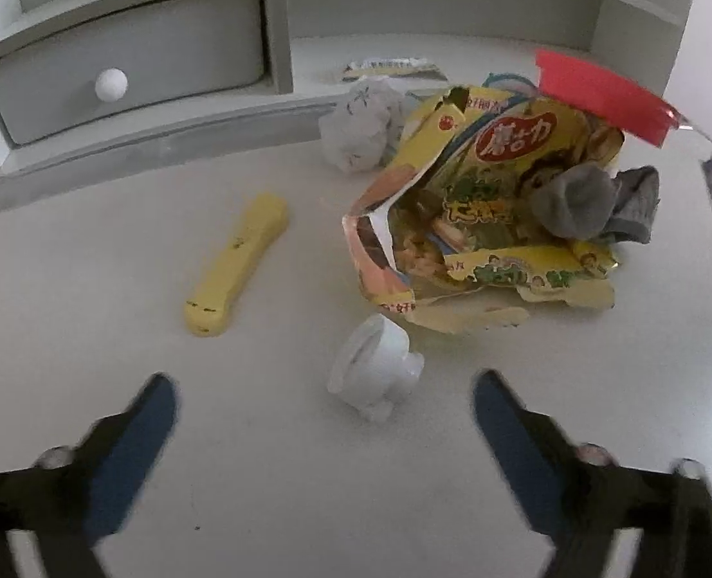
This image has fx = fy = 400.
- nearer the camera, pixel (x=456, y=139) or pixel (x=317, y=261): pixel (x=456, y=139)
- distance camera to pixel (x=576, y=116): 5.5 in
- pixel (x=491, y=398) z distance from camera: 3.8 in
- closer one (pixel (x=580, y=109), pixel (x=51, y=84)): pixel (x=580, y=109)
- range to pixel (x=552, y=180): 5.6 in
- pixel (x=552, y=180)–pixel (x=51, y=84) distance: 12.4 in
